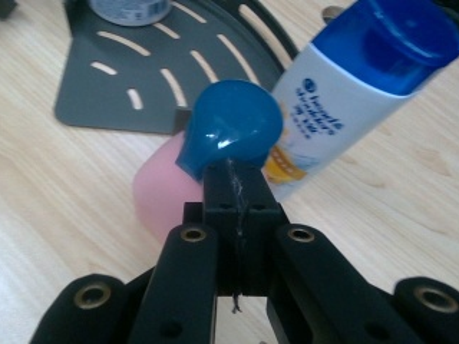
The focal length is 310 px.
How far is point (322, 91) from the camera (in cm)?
15.4
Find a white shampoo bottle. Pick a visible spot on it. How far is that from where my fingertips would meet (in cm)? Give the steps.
Where the fingertips would meet: pixel (222, 189), depth ≈ 11.2 cm
White shampoo bottle: pixel (332, 113), depth ≈ 15.5 cm
Ahead = object depth − fingertip depth = 15.5 − 11.2 = 4.3 cm
Right of the fingertips ≈ 5.8 cm
Down from the fingertips ≈ -3.5 cm
Distance = √(ahead² + right² + down²) = √(4.3² + 5.8² + (-3.5)²) = 8.0 cm
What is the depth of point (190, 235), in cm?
7.6
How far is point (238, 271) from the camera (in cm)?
8.3
